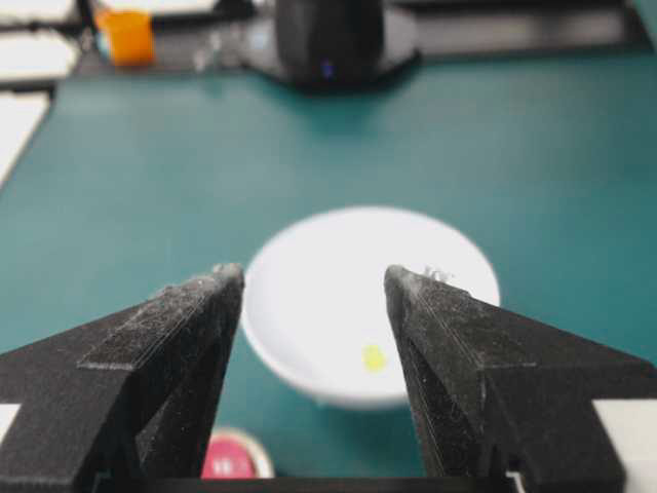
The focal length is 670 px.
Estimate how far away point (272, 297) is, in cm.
42.2
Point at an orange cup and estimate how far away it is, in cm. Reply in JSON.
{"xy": [126, 28], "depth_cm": 78.1}
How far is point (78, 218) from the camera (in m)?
0.575
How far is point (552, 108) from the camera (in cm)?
67.3
